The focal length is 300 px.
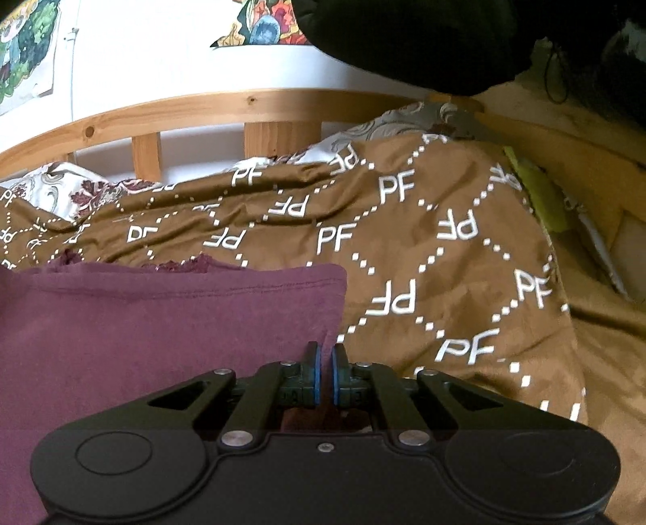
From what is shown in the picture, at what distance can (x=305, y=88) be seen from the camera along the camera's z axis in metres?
0.393

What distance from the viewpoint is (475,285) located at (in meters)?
0.175

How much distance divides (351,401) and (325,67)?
1.710ft

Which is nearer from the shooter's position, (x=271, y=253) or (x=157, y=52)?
(x=271, y=253)

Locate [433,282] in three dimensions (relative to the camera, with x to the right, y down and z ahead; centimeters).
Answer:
(7.2, 0.3, 19.6)

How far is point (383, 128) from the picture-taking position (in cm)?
33.2

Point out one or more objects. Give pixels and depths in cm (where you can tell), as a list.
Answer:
- maroon garment [161,323]
- brown blanket [444,250]: 20.5 cm

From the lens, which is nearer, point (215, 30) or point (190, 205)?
point (190, 205)

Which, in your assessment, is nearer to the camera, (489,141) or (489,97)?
(489,141)

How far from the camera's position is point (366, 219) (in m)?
0.245

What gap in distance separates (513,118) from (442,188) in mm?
269

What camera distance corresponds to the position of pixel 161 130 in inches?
14.93

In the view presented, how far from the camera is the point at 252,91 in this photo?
381mm

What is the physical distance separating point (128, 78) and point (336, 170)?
0.450 meters

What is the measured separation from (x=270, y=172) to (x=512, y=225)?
21.7 cm

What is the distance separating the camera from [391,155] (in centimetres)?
24.7

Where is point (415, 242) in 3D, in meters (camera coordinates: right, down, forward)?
(0.065, -0.026, 0.216)

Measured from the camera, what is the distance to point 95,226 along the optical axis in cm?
26.4
